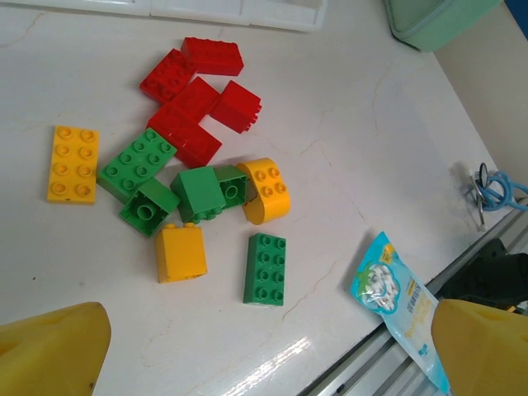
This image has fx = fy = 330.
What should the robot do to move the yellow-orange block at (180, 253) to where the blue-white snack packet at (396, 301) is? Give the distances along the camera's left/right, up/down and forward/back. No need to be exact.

216 mm to the right, 75 mm down and 117 mm forward.

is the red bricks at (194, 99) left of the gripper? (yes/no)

Yes.

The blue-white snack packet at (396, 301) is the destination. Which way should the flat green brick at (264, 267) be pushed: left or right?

Right.

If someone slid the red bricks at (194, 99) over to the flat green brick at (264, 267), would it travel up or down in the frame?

Down.

